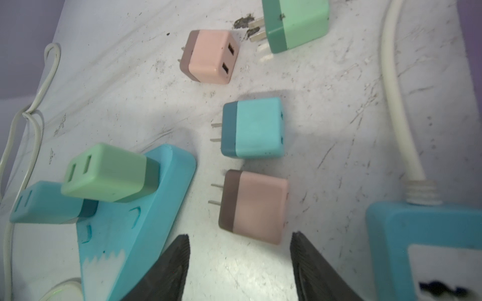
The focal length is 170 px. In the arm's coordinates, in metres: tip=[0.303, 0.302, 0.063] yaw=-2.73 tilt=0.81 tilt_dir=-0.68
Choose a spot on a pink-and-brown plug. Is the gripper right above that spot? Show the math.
Pink-and-brown plug: at (254, 206)
Where the gripper would land: (249, 233)
Gap right in the picture ≈ 0.004 m
Gap up in the picture ≈ 0.017 m
Picture right, in the arm's axes = (cos(yaw), sin(yaw)) = (cos(-2.73), sin(-2.73)) = (-0.916, -0.400)
Picture up, in the arm's axes = (-sin(yaw), cos(yaw)) = (0.400, -0.916)
Move = gap right × picture right + gap up × picture up = 0.004 × (-0.916, -0.400) + 0.017 × (0.400, -0.916) = (0.003, -0.017) m
Goal = tip + move = (0.303, 0.302) + (0.003, -0.017) = (0.306, 0.285) m
Distance to move = √(0.003² + (-0.017)²) = 0.017 m
Lined up (within 0.02 m)? 0.017 < 0.02, so yes
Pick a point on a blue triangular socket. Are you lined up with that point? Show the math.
Blue triangular socket: at (145, 208)
Where the gripper would land: (249, 233)
Gap right in the picture ≈ -0.081 m
Gap up in the picture ≈ 0.014 m
Picture right, in the arm's axes = (cos(yaw), sin(yaw)) = (cos(-2.73), sin(-2.73)) = (-0.916, -0.400)
Picture up, in the arm's axes = (-sin(yaw), cos(yaw)) = (0.400, -0.916)
Move = gap right × picture right + gap up × picture up = -0.081 × (-0.916, -0.400) + 0.014 × (0.400, -0.916) = (0.080, 0.020) m
Goal = tip + move = (0.303, 0.302) + (0.080, 0.020) = (0.383, 0.322) m
Distance to move = √(0.080² + 0.020²) = 0.082 m
Lined up (within 0.02 m)? 0.082 ≥ 0.02, so no
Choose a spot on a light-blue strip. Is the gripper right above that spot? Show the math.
Light-blue strip: at (422, 247)
Where the gripper would land: (249, 233)
Gap right in the picture ≈ 0.084 m
Gap up in the picture ≈ 0.003 m
Picture right, in the arm's axes = (cos(yaw), sin(yaw)) = (cos(-2.73), sin(-2.73)) = (-0.916, -0.400)
Picture up, in the arm's axes = (-sin(yaw), cos(yaw)) = (0.400, -0.916)
Move = gap right × picture right + gap up × picture up = 0.084 × (-0.916, -0.400) + 0.003 × (0.400, -0.916) = (-0.076, -0.036) m
Goal = tip + move = (0.303, 0.302) + (-0.076, -0.036) = (0.227, 0.266) m
Distance to move = √((-0.076)² + (-0.036)²) = 0.084 m
Lined up (within 0.02 m)? 0.084 ≥ 0.02, so no
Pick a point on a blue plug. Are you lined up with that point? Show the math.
Blue plug: at (44, 206)
Where the gripper would land: (249, 233)
Gap right in the picture ≈ -0.153 m
Gap up in the picture ≈ 0.015 m
Picture right, in the arm's axes = (cos(yaw), sin(yaw)) = (cos(-2.73), sin(-2.73)) = (-0.916, -0.400)
Picture up, in the arm's axes = (-sin(yaw), cos(yaw)) = (0.400, -0.916)
Move = gap right × picture right + gap up × picture up = -0.153 × (-0.916, -0.400) + 0.015 × (0.400, -0.916) = (0.146, 0.047) m
Goal = tip + move = (0.303, 0.302) + (0.146, 0.047) = (0.449, 0.349) m
Distance to move = √(0.146² + 0.047²) = 0.153 m
Lined up (within 0.02 m)? 0.153 ≥ 0.02, so no
